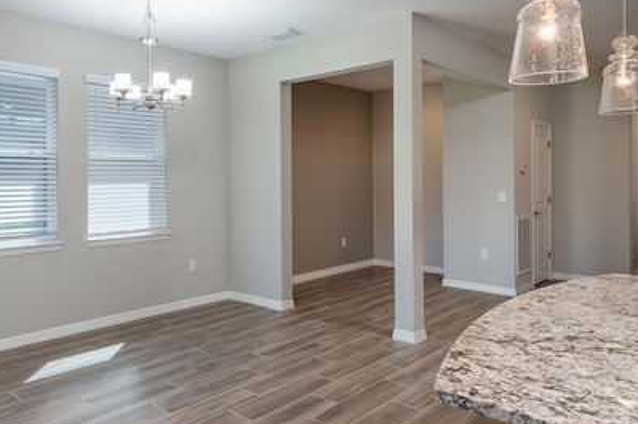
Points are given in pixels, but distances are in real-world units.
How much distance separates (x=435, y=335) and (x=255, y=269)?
1.97m

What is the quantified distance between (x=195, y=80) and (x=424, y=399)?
12.3ft

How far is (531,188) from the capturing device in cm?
652

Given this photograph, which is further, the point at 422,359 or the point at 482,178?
the point at 482,178

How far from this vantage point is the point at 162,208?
503 centimetres

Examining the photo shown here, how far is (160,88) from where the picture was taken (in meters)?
3.45

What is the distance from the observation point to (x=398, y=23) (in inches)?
167

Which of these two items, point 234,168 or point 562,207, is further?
point 562,207

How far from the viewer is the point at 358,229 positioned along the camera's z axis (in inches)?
312

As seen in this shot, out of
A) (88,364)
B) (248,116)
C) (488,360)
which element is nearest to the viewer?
(488,360)

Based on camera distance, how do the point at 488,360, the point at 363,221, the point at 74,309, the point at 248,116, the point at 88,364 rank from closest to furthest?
the point at 488,360
the point at 88,364
the point at 74,309
the point at 248,116
the point at 363,221

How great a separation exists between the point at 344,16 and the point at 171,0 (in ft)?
4.84

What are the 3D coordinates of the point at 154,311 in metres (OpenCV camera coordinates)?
(-1.67, 1.00, 4.96)

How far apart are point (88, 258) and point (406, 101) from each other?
313 centimetres

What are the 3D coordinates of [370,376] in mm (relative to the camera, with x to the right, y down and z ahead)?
(329, 1132, 3671)

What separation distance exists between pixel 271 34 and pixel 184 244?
2.34 meters

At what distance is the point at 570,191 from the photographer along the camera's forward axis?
23.4 feet

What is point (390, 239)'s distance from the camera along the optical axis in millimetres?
8130

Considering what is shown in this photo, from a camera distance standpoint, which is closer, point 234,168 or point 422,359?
point 422,359

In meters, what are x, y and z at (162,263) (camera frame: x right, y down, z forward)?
(-1.62, 0.52, 5.02)

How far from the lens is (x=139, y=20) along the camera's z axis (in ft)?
13.2

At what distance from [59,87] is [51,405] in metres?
2.61

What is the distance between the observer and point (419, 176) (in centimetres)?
439
